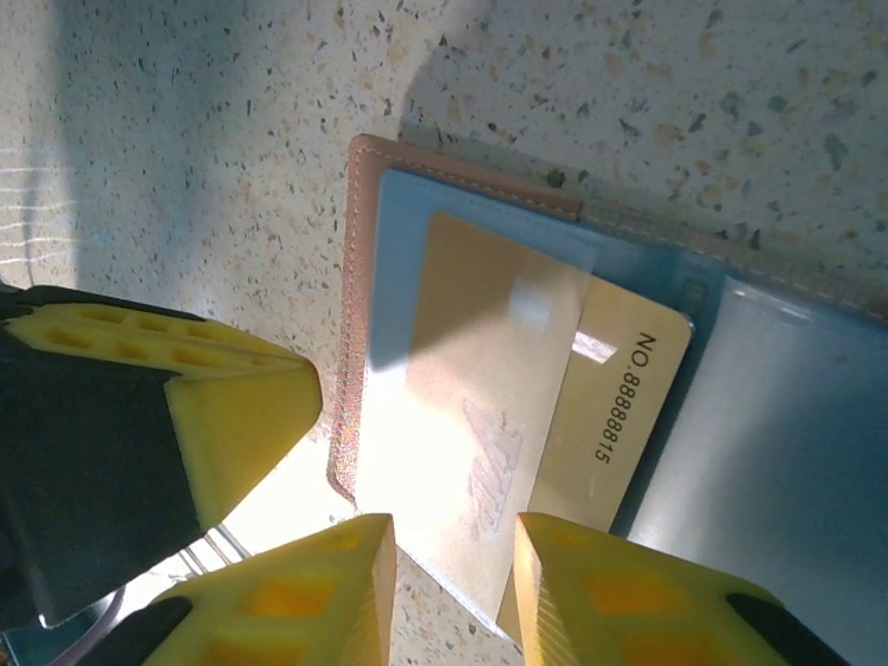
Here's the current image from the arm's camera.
[INFO] fingertips → the gold credit card at pixel <625, 403> (millimeters): 37
